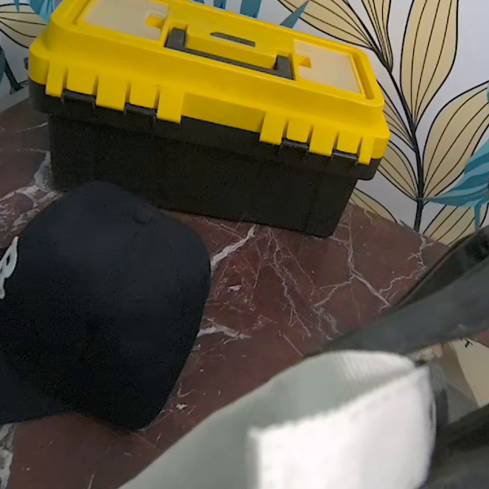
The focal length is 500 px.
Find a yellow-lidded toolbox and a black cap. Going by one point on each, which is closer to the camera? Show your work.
Yellow-lidded toolbox: at (222, 113), depth ≈ 49.1 cm
Black cap: at (50, 326), depth ≈ 35.8 cm
Comparison: 35.8 < 49.1
Closer to the camera: black cap
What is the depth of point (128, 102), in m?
0.470
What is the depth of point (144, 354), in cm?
36.6
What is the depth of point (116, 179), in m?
0.544
